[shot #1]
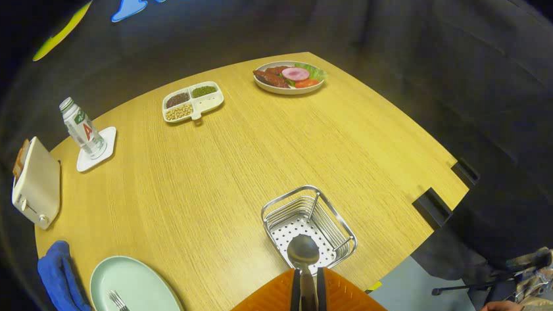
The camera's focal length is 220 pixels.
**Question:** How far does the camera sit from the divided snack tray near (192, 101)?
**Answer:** 52.1cm

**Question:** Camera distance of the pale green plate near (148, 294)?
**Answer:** 20.5cm

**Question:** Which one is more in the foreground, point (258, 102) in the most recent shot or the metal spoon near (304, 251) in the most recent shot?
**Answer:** the metal spoon near (304, 251) in the most recent shot

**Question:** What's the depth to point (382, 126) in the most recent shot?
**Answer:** 46.2cm

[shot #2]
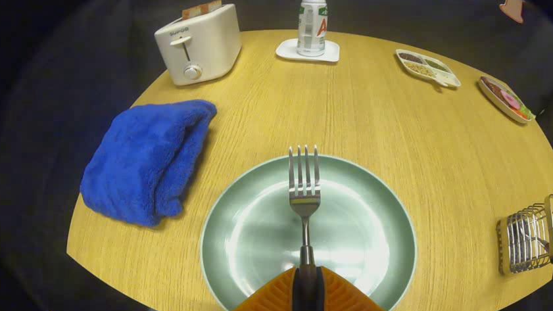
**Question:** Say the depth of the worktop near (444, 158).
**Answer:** 23.2cm

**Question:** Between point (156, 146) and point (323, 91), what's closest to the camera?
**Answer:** point (156, 146)

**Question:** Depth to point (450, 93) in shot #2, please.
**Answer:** 33.7cm

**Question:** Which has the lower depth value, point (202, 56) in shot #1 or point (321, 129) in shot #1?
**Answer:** point (321, 129) in shot #1

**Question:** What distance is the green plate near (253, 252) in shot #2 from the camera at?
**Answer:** 17.3cm

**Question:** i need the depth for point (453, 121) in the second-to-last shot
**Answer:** 57.1cm

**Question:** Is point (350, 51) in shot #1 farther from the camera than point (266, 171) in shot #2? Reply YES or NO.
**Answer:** YES

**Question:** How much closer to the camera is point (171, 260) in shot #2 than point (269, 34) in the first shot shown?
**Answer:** 48.3cm

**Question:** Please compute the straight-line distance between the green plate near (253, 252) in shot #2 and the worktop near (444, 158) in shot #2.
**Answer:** 27.6cm

